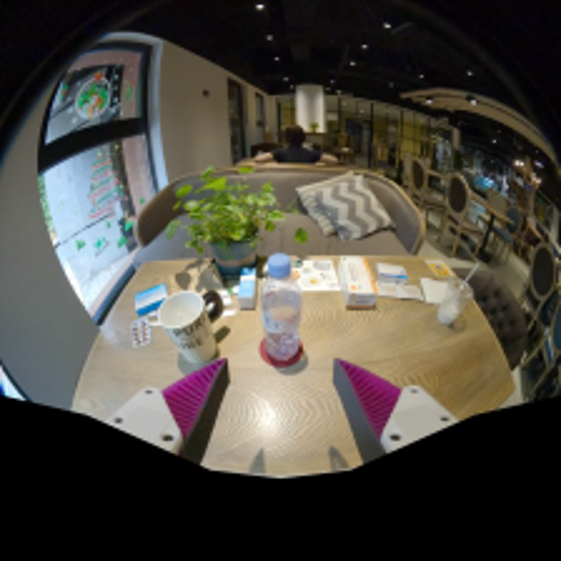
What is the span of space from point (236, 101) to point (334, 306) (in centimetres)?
427.3

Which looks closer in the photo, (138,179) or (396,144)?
(138,179)

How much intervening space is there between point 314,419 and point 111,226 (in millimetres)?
1528

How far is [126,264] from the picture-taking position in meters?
1.257

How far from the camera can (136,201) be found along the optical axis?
133.2cm

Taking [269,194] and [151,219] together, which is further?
[151,219]

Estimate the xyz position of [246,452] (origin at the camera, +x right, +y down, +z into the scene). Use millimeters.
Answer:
(-57, 280, 266)

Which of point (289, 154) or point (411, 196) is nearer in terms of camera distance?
point (289, 154)

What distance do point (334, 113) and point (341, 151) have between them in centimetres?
159.9

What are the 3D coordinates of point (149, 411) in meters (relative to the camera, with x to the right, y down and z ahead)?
(-0.060, 0.060, 0.070)

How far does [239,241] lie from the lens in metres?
0.541

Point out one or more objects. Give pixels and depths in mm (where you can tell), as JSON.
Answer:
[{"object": "wooden counter", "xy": [301, 401], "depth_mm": 342}, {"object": "striped cushion", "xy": [346, 206], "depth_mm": 1224}, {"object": "leafy potted plant", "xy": [234, 221], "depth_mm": 505}, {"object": "small dark red coaster", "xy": [284, 361], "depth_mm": 409}, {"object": "white mug", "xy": [186, 326], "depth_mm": 322}, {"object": "water bottle", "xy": [281, 306]}]

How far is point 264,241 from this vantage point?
120.7 cm

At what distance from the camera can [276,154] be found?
1.918m

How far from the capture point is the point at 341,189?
4.164 feet

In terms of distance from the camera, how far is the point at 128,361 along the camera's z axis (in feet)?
1.260

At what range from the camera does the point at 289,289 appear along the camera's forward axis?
29.7 centimetres

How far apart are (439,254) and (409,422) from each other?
105.32 inches
